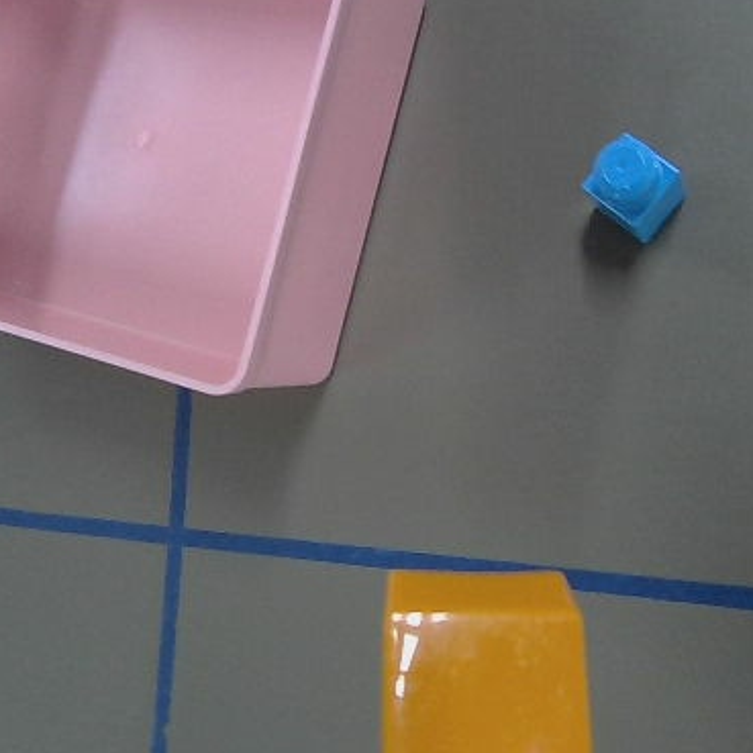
**Question:** To reach the box at column 343, row 109, which is stationary, would the orange block at column 484, row 690 move closer to the camera or farther from the camera?
A. closer
B. farther
**Answer:** B. farther

**Question:** Would the cube at column 635, row 184 turn out narrow enough for fingers spreading to 2 cm?
A. Yes
B. No
**Answer:** B. No

**Question:** Along the camera's depth axis, is the orange block at column 484, row 690 closer or farther than the cube at column 635, row 184?
A. closer
B. farther
**Answer:** A. closer

**Question:** With the box at column 343, row 109 as the fixed target, is the orange block at column 484, row 690 moved down or up in the image?
A. up
B. down
**Answer:** A. up

**Question:** I'm trying to figure out the layout here. Is the orange block at column 484, row 690 on the left or the right of the box at column 343, row 109 in the photo?
A. left
B. right
**Answer:** B. right

